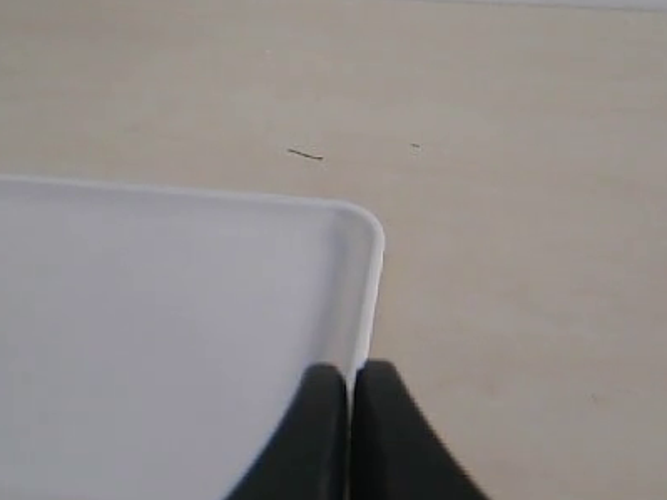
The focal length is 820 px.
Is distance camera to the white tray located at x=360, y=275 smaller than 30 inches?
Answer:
Yes.
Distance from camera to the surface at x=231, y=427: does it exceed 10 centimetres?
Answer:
Yes.
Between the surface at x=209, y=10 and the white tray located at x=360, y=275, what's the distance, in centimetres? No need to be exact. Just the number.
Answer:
34
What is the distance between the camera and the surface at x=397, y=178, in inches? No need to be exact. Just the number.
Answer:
18
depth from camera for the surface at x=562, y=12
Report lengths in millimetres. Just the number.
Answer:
614
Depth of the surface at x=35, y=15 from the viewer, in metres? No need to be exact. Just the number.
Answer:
0.64
